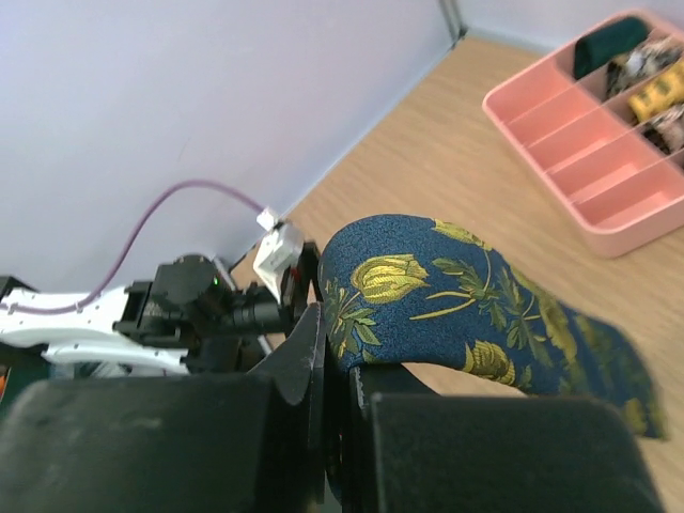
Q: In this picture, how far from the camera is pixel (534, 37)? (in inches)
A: About 29.8 in.
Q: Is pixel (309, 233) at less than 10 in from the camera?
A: No.
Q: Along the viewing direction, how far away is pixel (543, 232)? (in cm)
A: About 58.2 cm.
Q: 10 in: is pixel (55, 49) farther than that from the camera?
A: Yes.
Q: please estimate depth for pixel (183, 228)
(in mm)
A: About 855 mm.
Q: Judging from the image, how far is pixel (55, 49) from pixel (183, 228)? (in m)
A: About 0.364 m.
